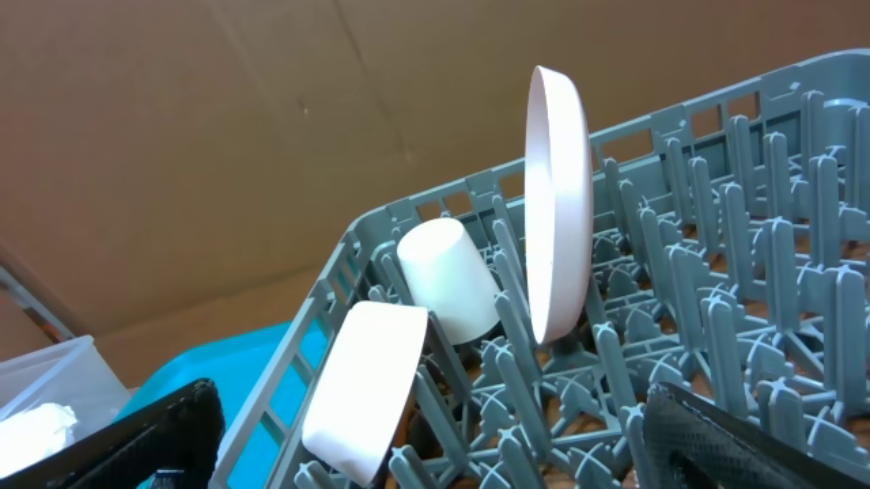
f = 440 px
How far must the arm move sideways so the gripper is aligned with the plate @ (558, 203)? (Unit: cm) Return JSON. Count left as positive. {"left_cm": -5.9}
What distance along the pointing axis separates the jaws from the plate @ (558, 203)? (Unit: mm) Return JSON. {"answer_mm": 127}
